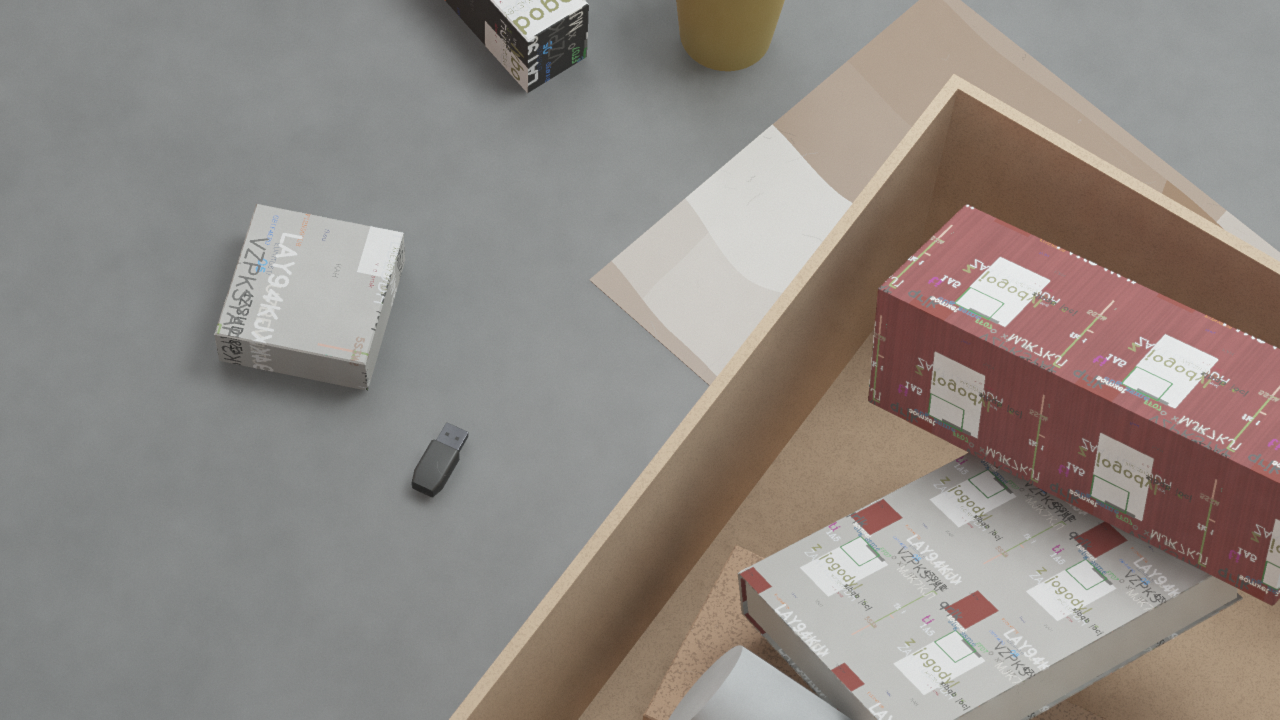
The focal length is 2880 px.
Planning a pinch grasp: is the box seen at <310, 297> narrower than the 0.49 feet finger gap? Yes.
